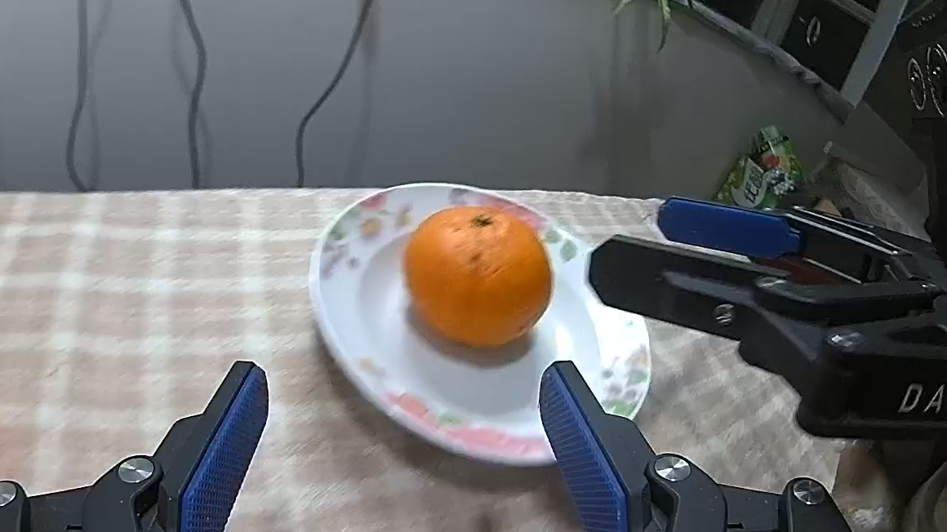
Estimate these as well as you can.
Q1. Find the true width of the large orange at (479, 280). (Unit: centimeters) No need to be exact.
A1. 7cm

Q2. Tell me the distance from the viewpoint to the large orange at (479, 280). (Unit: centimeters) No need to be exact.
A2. 21cm

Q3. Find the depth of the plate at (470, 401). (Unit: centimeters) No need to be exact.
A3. 22cm

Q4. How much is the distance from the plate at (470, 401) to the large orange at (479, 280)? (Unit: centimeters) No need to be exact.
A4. 6cm

